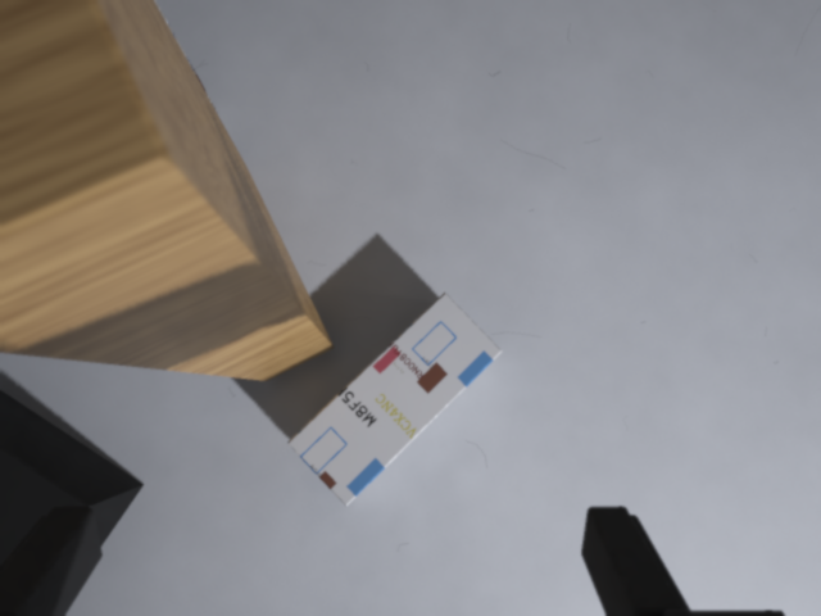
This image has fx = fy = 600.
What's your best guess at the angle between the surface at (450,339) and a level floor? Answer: 0°.
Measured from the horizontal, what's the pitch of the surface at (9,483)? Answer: 0°.
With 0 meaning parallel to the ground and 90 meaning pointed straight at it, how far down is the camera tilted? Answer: 81°.
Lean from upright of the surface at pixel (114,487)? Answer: 0°.
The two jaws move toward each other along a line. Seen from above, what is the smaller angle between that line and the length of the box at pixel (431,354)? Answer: 44°.
